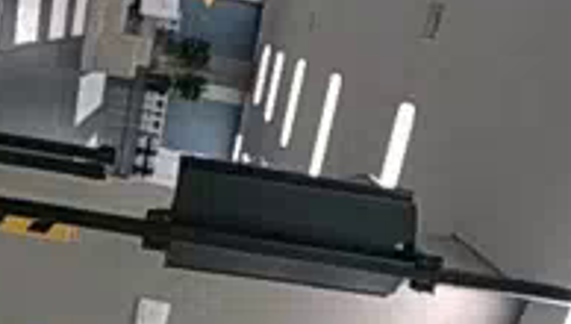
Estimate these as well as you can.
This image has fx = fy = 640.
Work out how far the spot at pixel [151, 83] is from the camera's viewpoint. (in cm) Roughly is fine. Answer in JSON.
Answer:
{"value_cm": 1008}
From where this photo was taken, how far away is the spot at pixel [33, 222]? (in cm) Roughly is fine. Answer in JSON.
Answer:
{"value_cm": 237}
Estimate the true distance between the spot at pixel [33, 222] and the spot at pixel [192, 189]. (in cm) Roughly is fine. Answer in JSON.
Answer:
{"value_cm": 95}
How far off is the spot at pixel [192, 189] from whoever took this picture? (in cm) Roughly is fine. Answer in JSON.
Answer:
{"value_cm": 176}
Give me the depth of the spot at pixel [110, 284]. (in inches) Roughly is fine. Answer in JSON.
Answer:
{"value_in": 97}
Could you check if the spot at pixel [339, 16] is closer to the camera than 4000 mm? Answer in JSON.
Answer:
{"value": false}
